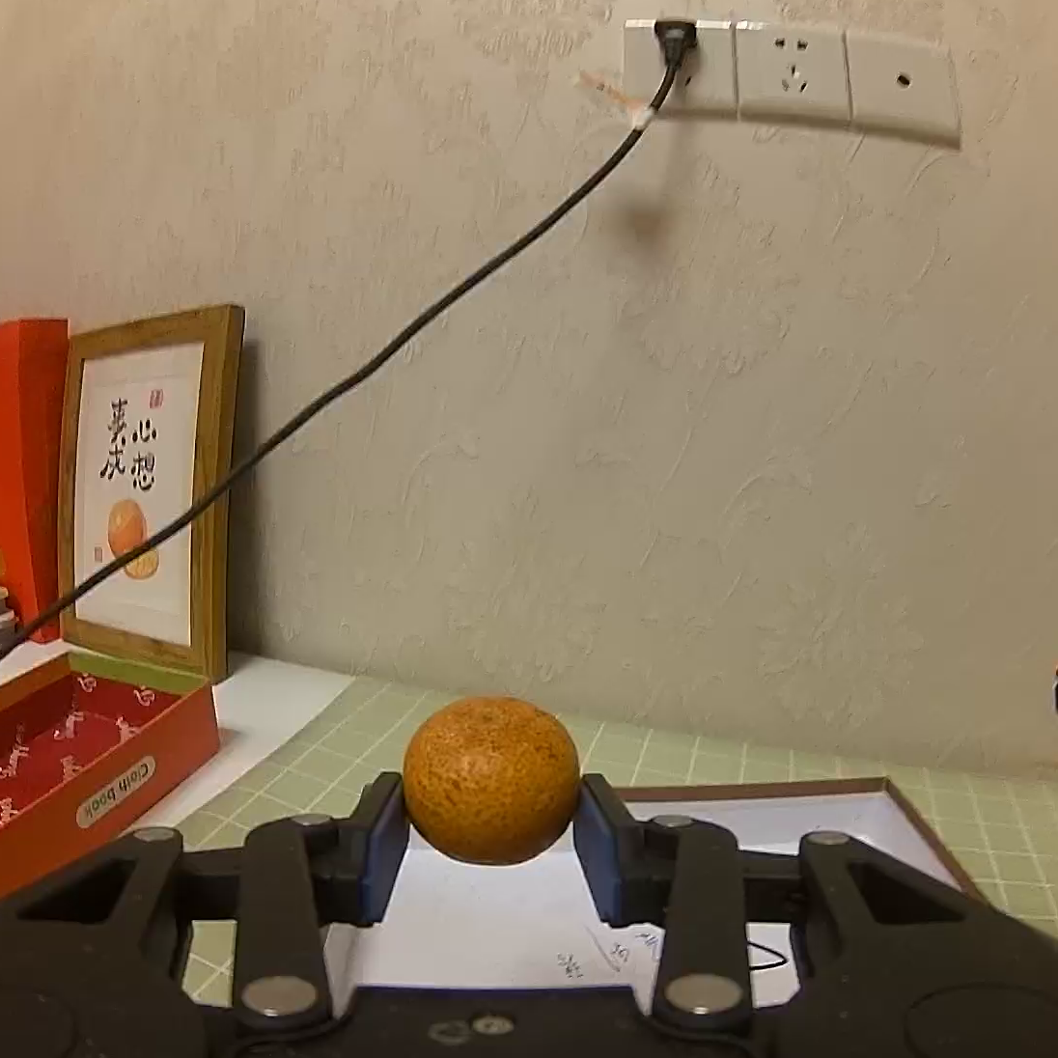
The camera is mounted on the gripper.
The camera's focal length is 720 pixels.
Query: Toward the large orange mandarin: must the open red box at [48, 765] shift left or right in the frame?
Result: right
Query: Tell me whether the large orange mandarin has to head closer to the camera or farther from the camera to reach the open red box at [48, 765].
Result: farther
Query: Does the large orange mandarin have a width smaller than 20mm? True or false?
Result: false
